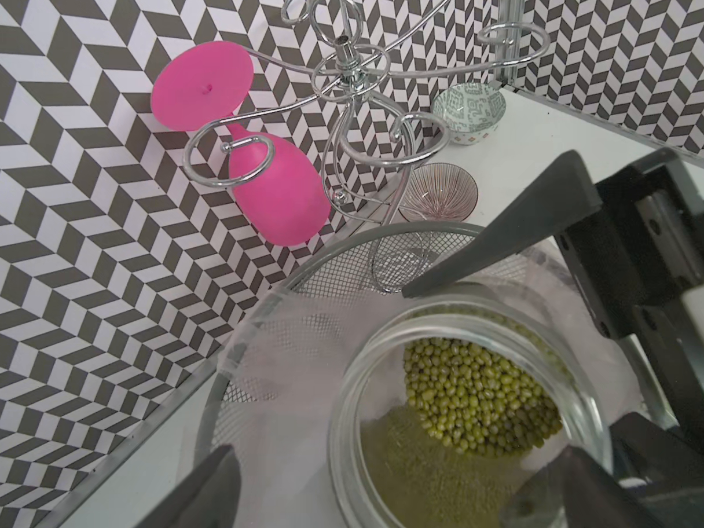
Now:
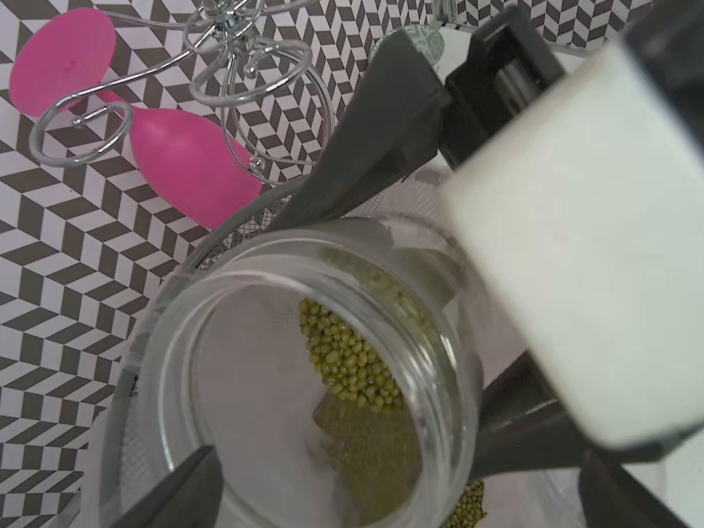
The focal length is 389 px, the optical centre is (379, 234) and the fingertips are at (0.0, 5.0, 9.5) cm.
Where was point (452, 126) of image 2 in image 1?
[582, 224]
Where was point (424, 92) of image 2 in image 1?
[589, 205]
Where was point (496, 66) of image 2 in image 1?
[643, 191]
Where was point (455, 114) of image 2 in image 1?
[591, 218]
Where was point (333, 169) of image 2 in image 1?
[492, 253]
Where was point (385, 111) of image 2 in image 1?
[551, 212]
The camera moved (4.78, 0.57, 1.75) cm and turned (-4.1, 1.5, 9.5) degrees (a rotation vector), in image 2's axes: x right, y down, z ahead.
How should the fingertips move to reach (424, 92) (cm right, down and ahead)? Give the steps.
Same point in image 1: (589, 205)
Lens distortion: small
With the camera's turn undone = (589, 205) rotated by (4.1, -1.5, -9.5) degrees = (568, 144)
Shift in x = 568 - 424 = 144 px
Pixels from centre = 568 - 379 = 189 px
Depth = (focal length * move right - pixels from centre * move ahead) / shift = (389 * 4.78 - 189 * 1.75) / 144 = (1859.42 - 330.75) / 144 = 1528.67 / 144 = 10.6 cm
Right of the camera: about 1.2 cm
Down from the camera: about -3.6 cm
From the fingertips = (right, down, depth) - fingertips = (1.2, -3.6, 10.6) - (0.0, 5.0, 9.5) = (1.2, -8.6, 1.1) cm
Between the fingers? no
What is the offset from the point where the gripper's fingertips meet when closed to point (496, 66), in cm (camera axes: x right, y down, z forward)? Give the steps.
Same point in image 1: (643, 191)
Lens distortion: small
With the camera's turn undone = (643, 191) rotated by (4.1, -1.5, -9.5) degrees = (619, 121)
Shift in x = 619 - 496 = 123 px
Pixels from centre = 619 - 379 = 240 px
Depth = (focal length * move right - pixels from centre * move ahead) / shift = (389 * 4.78 - 240 * 1.75) / 123 = (1859.42 - 420) / 123 = 1439.42 / 123 = 11.7 cm
Right of the camera: about 3.5 cm
Down from the camera: about -4.7 cm
From the fingertips = (right, down, depth) - fingertips = (3.5, -4.7, 11.7) - (0.0, 5.0, 9.5) = (3.5, -9.7, 2.2) cm
Between the fingers? no
